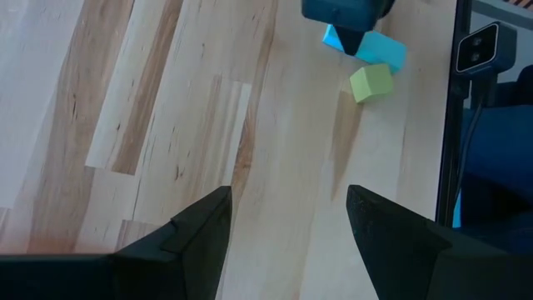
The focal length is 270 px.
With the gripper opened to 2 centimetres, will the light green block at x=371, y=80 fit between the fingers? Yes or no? No
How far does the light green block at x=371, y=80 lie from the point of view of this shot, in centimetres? Roughly 27.3 centimetres.
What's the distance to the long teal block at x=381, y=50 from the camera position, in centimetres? Roughly 29.8 centimetres from the viewpoint.
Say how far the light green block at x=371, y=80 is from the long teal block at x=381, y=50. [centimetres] It comes to 5.2 centimetres.
